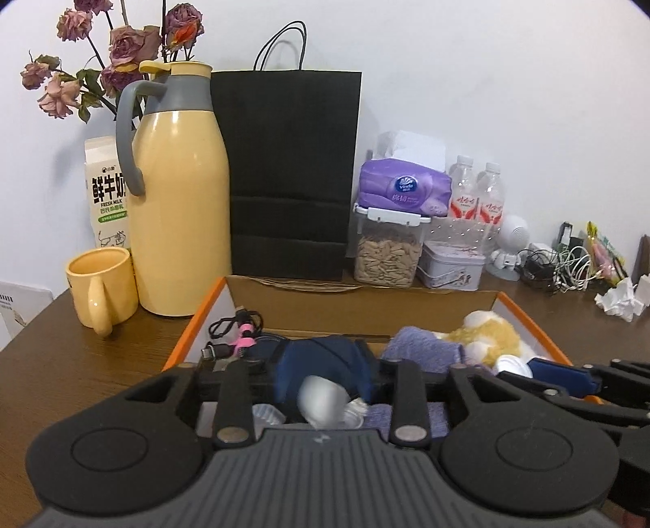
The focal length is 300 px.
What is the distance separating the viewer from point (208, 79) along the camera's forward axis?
298 millimetres

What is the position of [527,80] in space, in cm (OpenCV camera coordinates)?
(44.0, -41.2, 44.4)

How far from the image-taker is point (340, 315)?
1.091 feet

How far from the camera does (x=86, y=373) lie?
0.766 feet

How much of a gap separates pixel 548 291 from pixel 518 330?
0.359 meters

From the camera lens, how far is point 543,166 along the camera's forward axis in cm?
52.3

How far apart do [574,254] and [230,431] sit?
785 millimetres

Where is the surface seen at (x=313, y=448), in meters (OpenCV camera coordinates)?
(-0.002, 0.037, 0.056)

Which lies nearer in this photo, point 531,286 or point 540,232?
point 531,286

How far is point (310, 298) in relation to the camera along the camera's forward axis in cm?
32.2

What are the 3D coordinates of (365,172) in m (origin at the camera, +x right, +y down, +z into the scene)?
(0.061, -0.143, 0.419)

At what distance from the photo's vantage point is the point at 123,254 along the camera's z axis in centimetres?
34.1

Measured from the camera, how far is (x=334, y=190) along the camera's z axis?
43.7 centimetres

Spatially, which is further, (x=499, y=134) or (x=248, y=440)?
(x=499, y=134)

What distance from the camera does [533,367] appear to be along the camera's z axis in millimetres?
164

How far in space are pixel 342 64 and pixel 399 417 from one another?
56.1 centimetres

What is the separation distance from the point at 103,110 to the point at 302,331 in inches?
24.24

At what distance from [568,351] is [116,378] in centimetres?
57.3

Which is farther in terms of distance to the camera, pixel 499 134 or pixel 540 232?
pixel 540 232

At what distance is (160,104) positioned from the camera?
0.268 meters

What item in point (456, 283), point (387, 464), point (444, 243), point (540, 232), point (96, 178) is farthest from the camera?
point (540, 232)

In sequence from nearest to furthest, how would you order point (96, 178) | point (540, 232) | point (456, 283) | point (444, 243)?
point (96, 178), point (456, 283), point (444, 243), point (540, 232)

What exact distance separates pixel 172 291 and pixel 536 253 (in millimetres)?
686
